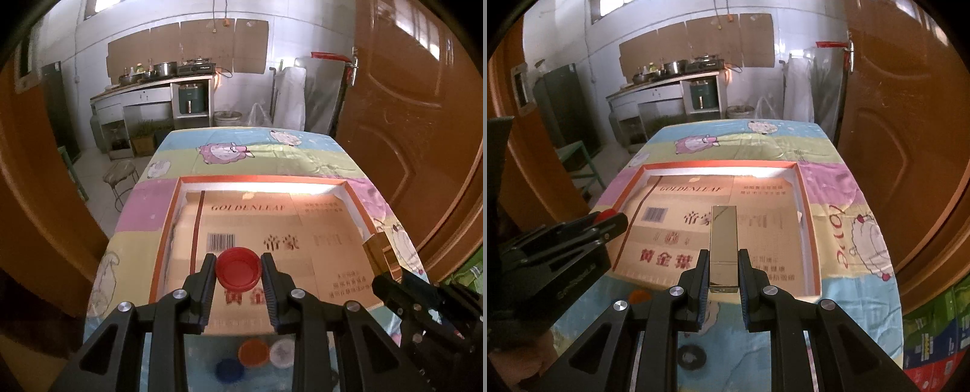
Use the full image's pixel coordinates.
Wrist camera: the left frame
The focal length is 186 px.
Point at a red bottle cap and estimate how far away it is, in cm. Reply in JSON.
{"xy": [238, 269], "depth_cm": 11.5}
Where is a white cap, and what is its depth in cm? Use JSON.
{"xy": [282, 353], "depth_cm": 13.9}
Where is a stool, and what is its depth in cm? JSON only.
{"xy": [121, 175], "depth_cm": 99.3}
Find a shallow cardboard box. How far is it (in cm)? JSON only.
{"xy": [169, 220], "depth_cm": 23.3}
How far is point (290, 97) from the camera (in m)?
1.13
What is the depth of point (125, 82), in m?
1.13
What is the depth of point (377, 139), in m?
0.60
